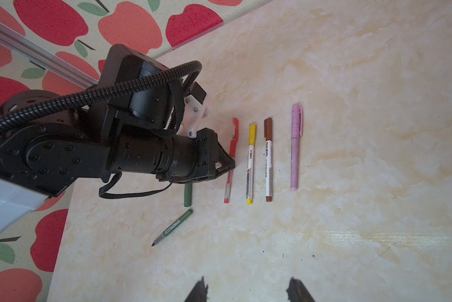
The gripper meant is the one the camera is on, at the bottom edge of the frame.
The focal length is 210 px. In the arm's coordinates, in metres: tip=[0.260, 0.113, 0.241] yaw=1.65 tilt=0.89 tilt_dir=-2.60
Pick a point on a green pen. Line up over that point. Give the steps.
Green pen: at (187, 213)
Going straight down, the gripper lands at: (323, 257)
Offset right in the image ≈ -0.251 m
Offset up in the image ≈ 0.072 m
Image right, in the arm's axes = (cos(yaw), sin(yaw)) = (cos(1.65), sin(1.65)) = (-0.079, 0.997)
Image up, in the arm's axes = (-sin(yaw), cos(yaw)) = (-0.997, -0.079)
Move = offset right × image right + offset up × image up = -0.251 × (-0.079, 0.997) + 0.072 × (-0.997, -0.079) = (-0.052, -0.256) m
New position = tip + move = (0.260, 0.113) + (-0.052, -0.256) = (0.208, -0.143) m
Distance to move = √((-0.052)² + (-0.256)²) = 0.261 m
Already lined up (within 0.02 m)? 0.261 ≥ 0.02, so no
